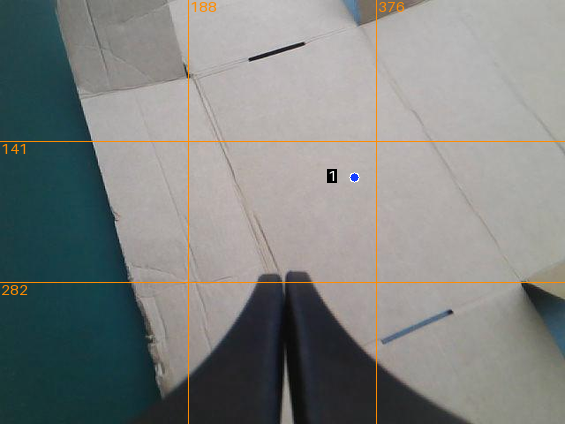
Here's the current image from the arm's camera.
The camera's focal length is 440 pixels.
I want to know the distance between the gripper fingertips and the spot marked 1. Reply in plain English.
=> Looks like 268 mm.
